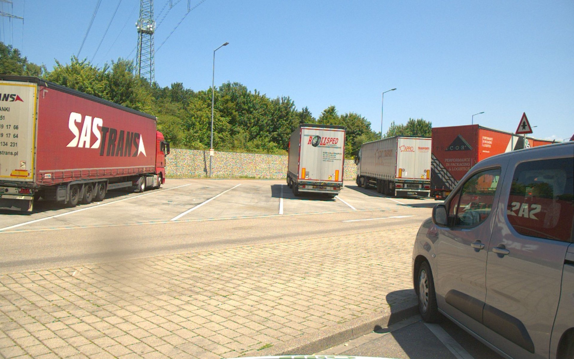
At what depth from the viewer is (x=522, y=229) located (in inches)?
137

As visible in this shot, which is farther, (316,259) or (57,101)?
(57,101)

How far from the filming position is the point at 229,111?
55882 mm

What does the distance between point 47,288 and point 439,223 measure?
14.5 feet

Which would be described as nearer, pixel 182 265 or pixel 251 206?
pixel 182 265

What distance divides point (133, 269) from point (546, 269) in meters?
5.42

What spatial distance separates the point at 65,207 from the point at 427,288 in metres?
15.4

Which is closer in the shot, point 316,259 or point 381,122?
point 316,259

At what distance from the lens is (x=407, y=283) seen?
6569 mm

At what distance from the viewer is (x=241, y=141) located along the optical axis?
180 ft

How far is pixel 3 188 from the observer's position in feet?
48.4

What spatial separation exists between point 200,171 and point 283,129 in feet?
49.2

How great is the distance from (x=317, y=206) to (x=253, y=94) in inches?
1484

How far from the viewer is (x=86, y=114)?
18143mm

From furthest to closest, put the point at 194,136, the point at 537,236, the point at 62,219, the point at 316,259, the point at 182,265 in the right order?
the point at 194,136 > the point at 62,219 > the point at 316,259 > the point at 182,265 > the point at 537,236

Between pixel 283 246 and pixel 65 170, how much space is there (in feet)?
35.9

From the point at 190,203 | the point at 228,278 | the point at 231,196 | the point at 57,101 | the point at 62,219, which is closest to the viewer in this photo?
the point at 228,278

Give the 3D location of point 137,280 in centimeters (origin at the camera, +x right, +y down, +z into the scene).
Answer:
(-197, 126, 614)

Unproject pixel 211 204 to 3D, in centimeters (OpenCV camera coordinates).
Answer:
(-354, 119, 2130)

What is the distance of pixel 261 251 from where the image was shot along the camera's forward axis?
8691mm

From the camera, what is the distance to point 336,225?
568 inches

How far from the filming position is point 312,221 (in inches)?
625

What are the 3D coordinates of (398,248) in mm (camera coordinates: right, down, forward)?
(2123, 1354, 9604)
